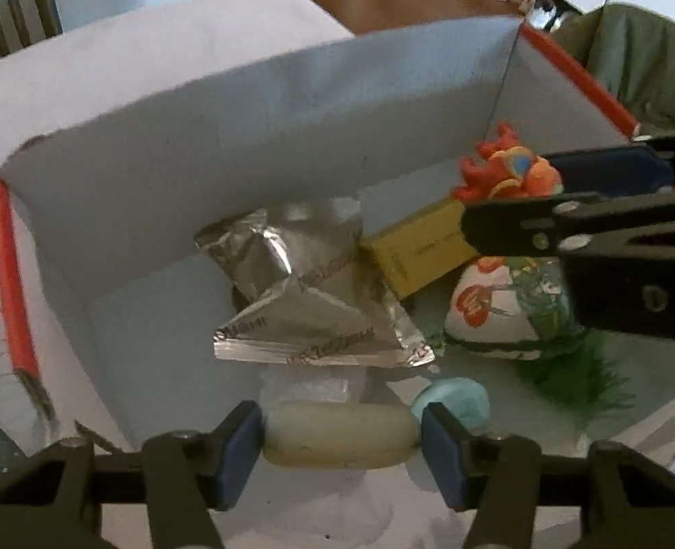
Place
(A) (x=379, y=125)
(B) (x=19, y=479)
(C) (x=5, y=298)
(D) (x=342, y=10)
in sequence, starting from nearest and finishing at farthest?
(B) (x=19, y=479) < (C) (x=5, y=298) < (A) (x=379, y=125) < (D) (x=342, y=10)

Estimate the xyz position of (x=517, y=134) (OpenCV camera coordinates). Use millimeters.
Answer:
(105, -82, 269)

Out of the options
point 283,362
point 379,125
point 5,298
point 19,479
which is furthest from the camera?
point 379,125

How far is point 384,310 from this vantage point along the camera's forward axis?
0.220 meters

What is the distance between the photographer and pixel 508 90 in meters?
0.261

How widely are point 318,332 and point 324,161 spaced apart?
101 mm

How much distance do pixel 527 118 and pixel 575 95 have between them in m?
0.040

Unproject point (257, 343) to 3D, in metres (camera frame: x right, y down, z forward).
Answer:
(-0.031, 0.027, 0.192)

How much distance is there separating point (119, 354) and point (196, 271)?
0.193ft

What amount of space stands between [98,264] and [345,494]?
160mm

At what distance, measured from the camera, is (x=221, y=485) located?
0.293 feet

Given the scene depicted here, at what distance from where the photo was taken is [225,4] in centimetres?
42.7

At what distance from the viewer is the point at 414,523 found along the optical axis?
0.194 meters

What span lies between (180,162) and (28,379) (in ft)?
0.395

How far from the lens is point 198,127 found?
0.202m

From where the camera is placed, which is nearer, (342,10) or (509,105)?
(509,105)

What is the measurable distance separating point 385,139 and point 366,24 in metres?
1.642

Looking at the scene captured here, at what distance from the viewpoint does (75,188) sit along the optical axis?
0.188m

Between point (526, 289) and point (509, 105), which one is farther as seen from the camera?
point (509, 105)

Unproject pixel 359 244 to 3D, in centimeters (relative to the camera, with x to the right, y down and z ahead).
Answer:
(1.0, -1.4, 23.2)

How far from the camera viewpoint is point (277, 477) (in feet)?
0.657

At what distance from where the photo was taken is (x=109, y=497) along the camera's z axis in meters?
0.083
